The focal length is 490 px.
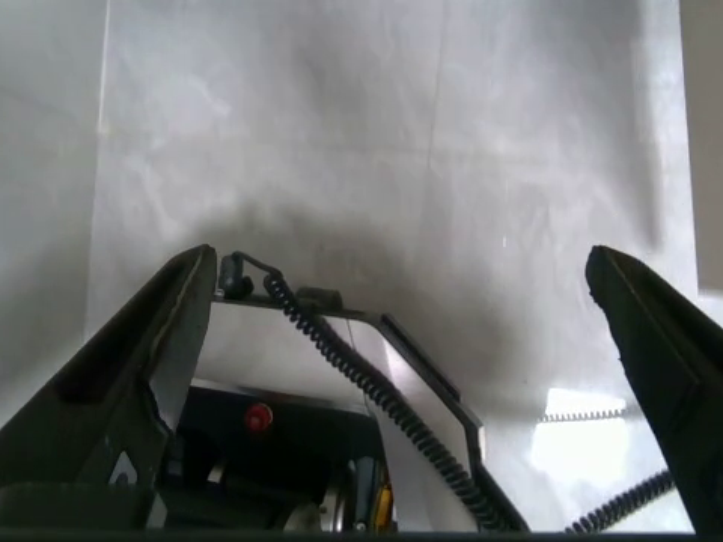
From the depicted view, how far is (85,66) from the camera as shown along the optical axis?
0.767m

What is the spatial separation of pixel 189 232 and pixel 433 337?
415 mm

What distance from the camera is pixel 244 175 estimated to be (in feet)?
2.512

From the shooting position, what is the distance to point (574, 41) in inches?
25.82

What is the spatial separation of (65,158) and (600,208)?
2.568 ft

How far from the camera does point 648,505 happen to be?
657 millimetres

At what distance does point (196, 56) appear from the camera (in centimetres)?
78.3

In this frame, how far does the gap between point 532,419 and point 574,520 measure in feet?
0.510

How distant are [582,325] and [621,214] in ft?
0.517

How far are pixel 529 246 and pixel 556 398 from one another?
0.216 metres

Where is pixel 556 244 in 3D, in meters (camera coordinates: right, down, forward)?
(0.265, -0.036, 0.669)

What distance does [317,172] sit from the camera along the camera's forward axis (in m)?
0.740

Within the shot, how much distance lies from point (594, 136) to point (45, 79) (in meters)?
0.771

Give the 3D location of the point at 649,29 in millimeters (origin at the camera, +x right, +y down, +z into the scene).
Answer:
(376, -315, 634)

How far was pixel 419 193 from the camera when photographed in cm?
70.7

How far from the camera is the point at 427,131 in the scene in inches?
27.69

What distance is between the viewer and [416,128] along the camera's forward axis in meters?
0.707

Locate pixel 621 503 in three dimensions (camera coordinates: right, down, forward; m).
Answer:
(0.352, 0.315, 0.661)
